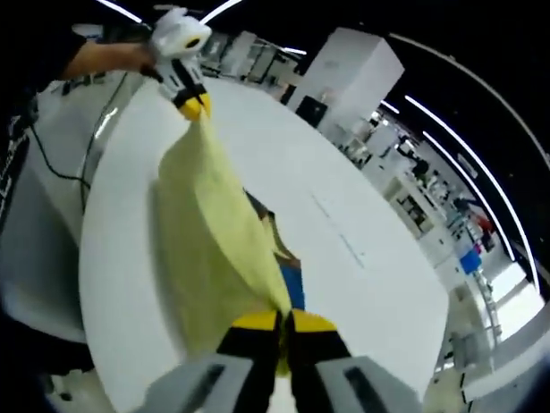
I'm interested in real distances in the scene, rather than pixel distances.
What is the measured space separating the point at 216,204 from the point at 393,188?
8.825 ft

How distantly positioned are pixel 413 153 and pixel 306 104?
4.812 metres

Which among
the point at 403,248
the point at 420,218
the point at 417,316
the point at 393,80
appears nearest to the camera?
the point at 417,316

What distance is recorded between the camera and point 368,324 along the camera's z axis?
304 millimetres

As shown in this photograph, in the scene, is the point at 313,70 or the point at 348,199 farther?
the point at 313,70

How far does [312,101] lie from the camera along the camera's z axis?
2.387 m

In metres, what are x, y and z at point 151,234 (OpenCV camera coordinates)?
(-0.196, 0.040, 0.250)

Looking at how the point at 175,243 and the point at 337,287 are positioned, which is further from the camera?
the point at 337,287

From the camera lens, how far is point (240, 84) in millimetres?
1593

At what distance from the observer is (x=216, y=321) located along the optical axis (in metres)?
0.138

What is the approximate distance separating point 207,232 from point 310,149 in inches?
31.98

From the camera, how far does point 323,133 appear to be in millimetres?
2671

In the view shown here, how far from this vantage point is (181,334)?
173 millimetres

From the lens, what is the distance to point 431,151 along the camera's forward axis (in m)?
4.447

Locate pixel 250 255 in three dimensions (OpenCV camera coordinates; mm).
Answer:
(-18, 35, 133)

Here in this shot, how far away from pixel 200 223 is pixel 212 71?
18.015 feet

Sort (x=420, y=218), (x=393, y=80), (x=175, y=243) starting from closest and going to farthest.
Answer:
(x=175, y=243)
(x=393, y=80)
(x=420, y=218)

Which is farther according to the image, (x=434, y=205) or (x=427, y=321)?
(x=434, y=205)

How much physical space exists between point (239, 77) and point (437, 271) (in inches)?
244.85

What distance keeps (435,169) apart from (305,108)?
5.108 m

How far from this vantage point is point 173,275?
0.209m

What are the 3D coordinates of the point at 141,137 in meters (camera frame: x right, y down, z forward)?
(-0.368, -0.201, 0.402)

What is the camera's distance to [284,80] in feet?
15.498
